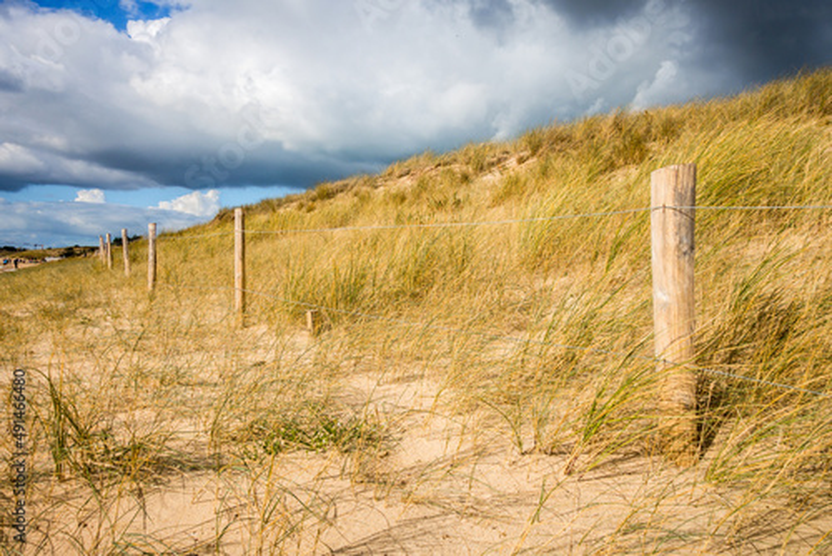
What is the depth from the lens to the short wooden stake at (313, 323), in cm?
401.6
